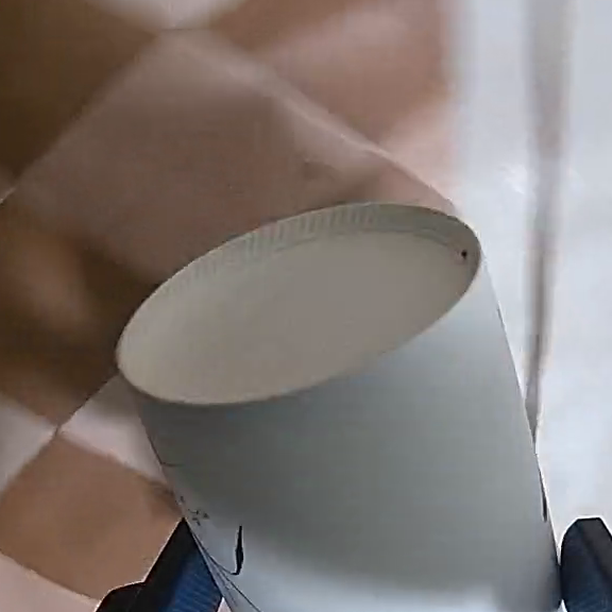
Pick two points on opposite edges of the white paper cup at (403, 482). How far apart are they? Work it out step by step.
True span ≈ 5.0 cm
Endpoints: (210, 565), (529, 428)
Apparent span = √((529 − 210)² + (565 − 428)²) = 347 px
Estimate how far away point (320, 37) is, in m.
0.118
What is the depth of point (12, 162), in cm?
11.3
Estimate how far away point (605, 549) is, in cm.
10.0
